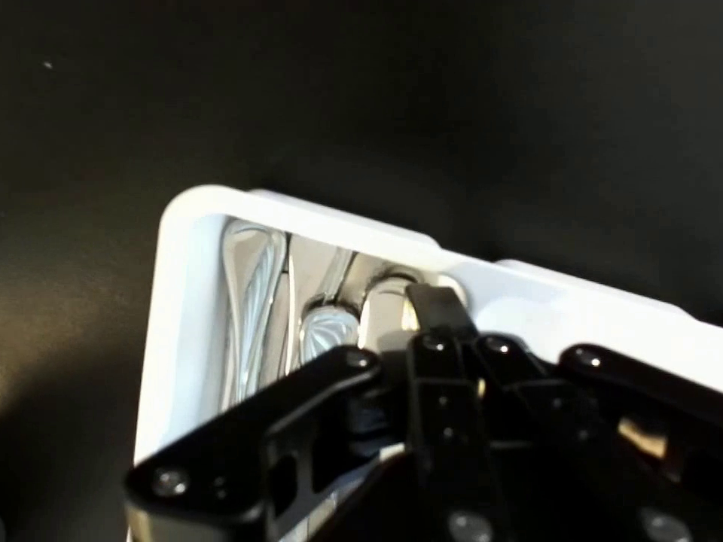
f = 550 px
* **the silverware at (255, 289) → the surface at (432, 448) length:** 131 millimeters
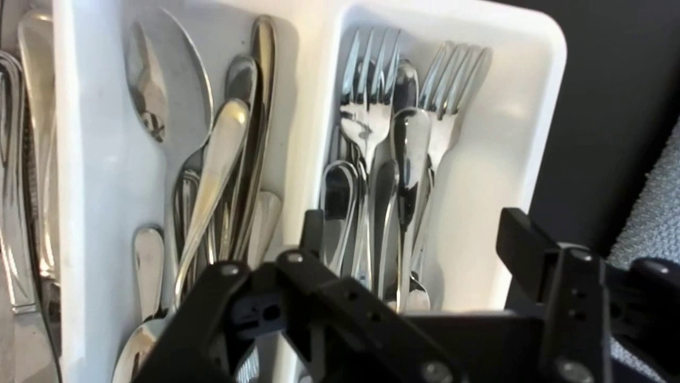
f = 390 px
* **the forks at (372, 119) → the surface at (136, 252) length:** 131 millimeters
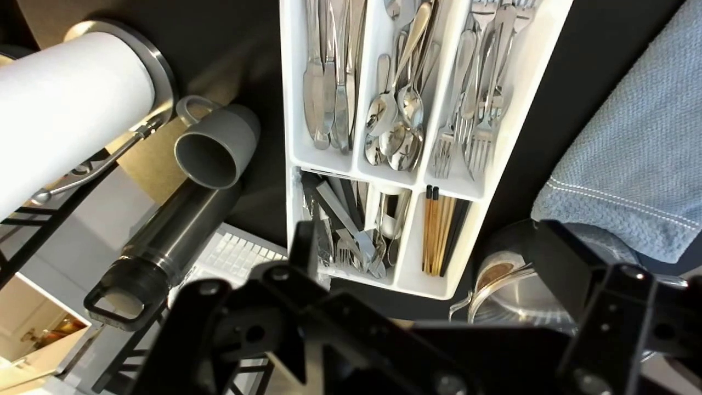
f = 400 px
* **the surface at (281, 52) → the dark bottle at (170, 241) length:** 301 millimeters
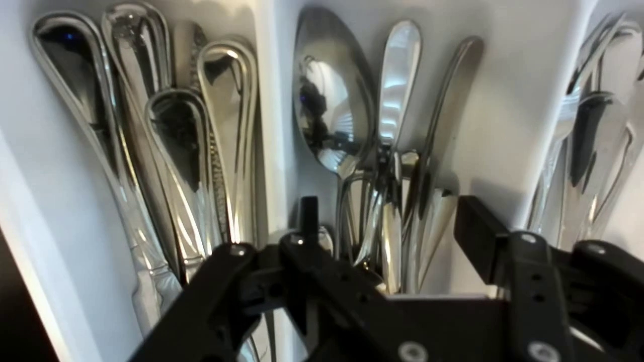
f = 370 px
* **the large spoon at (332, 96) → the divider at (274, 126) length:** 28 millimeters
